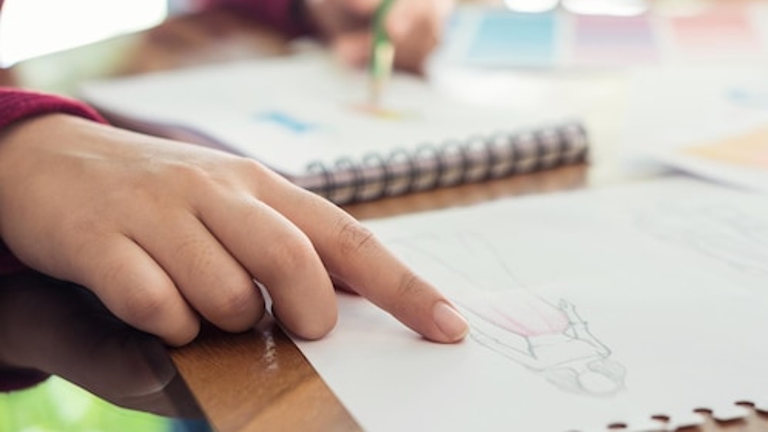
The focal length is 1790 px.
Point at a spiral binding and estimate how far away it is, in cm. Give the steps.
Pixel: (449, 164)
Endpoints: (307, 185), (588, 139)
Size in the image = √((588 − 307)² + (185 − 139)²) = 285 px
Actual size ≈ 13.9 cm
Depth = focal length × actual size ÷ size in the image = 1790 × 13.9 ÷ 285 = 87.3 cm
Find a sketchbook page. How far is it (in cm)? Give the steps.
Pixel: (303, 111)
Endpoints: (80, 93), (562, 121)
Size in the image = √((562 − 80)² + (121 − 93)²) = 483 px
Actual size ≈ 26.0 cm
Depth = focal length × actual size ÷ size in the image = 1790 × 26.0 ÷ 483 = 96.4 cm
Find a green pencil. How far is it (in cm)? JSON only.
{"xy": [383, 10], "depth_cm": 103.9}
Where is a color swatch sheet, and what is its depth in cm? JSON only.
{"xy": [640, 34], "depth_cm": 123.6}
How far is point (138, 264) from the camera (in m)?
0.71
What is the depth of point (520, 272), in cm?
76.7
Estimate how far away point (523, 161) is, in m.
0.89
